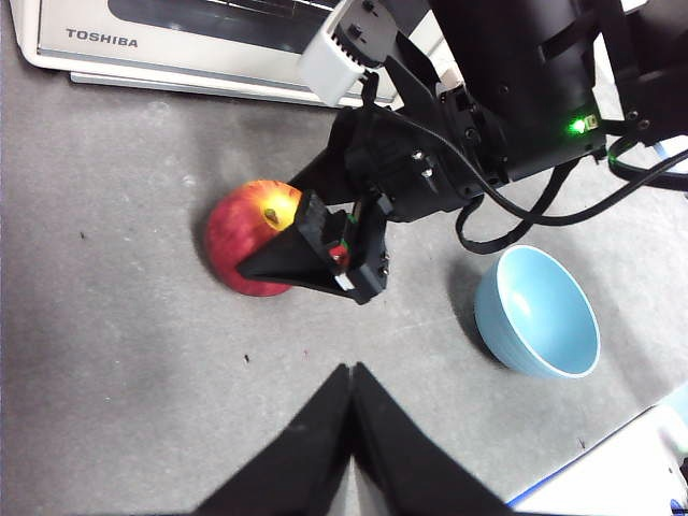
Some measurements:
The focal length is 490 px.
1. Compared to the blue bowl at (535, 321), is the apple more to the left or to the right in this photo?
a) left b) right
a
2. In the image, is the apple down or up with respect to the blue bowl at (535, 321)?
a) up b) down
a
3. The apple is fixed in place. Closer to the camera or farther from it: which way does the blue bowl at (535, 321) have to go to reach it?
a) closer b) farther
a
